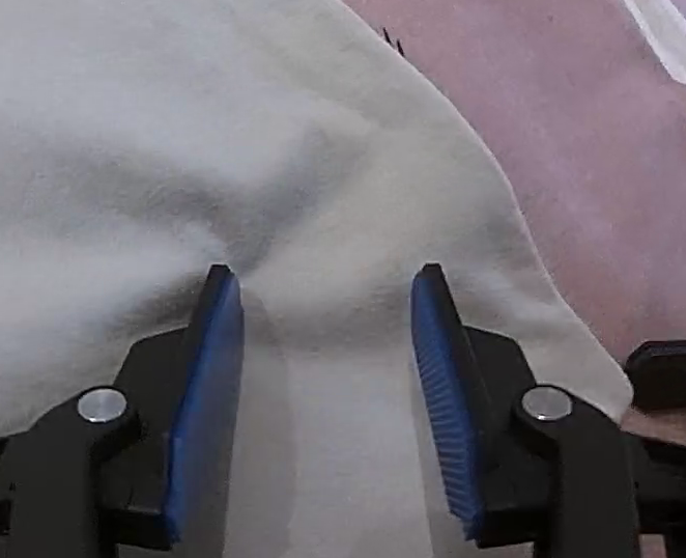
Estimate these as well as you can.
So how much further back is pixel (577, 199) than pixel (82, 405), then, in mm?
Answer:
107 mm
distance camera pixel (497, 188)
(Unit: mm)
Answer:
144 mm
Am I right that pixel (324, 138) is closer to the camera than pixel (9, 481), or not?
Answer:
no
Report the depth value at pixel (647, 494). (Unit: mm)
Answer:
70 mm
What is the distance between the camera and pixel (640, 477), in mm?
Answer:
73 mm
